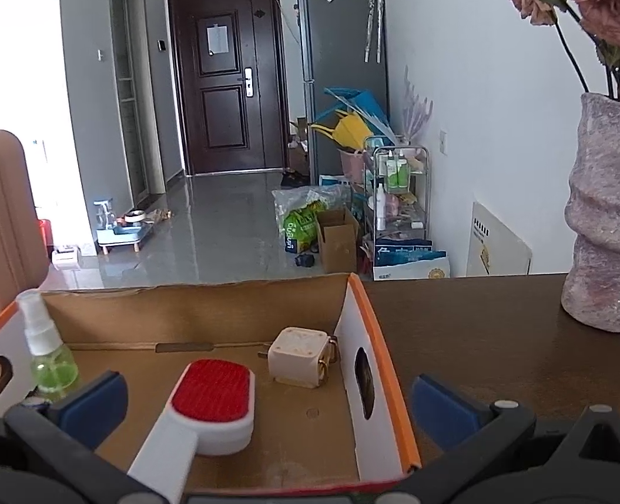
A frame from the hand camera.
> The point at (182, 181) vs the small beige cube-shaped plug at (300, 357): is the first one farther from the camera?
yep
> Compute the depth of the point at (153, 82) in camera coordinates. (in m) Tell me briefly.
The depth of the point at (153, 82) is 3.71 m.
> From the camera, how far is the point at (613, 451) (m)? Tell me briefly.
The depth of the point at (613, 451) is 0.06 m.
> What distance is the point at (259, 454) from the camera at (m)? Answer in a sentence.
The estimated depth of the point at (259, 454) from the camera is 0.28 m.
> Is the camera more than 5 m away from the point at (77, 72)?
nope
> The point at (70, 123) further away than the point at (151, 317)?
yep
> Measure the straight-line distance from the point at (182, 181) to the small beige cube-shaped plug at (300, 357). (in m) Answer in a sentence.
The direct distance between the point at (182, 181) and the small beige cube-shaped plug at (300, 357) works out to 4.41 m.
> What distance is there between the point at (151, 317) and the point at (77, 72) (m)? Answer in a sentence.
The segment joining the point at (151, 317) and the point at (77, 72) has a length of 2.69 m.
